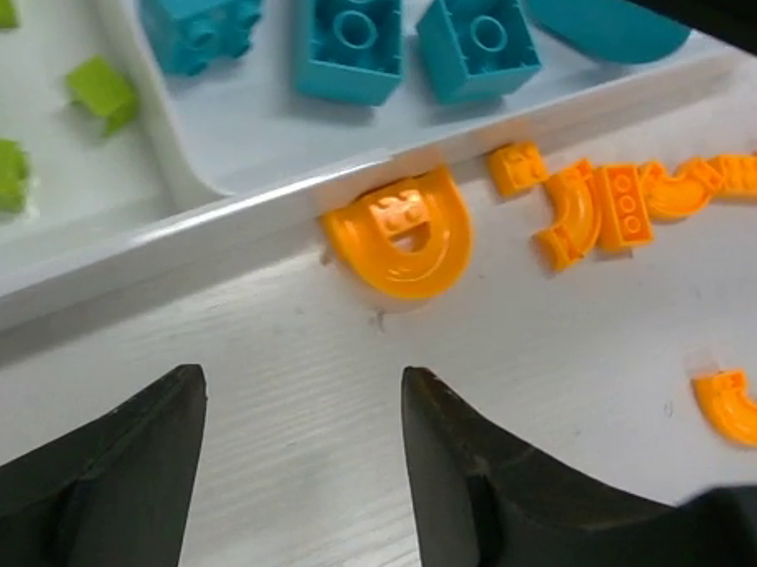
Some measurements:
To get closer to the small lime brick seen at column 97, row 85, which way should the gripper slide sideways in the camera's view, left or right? Left.
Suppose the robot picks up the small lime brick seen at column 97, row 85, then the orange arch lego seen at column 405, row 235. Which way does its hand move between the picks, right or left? Right.
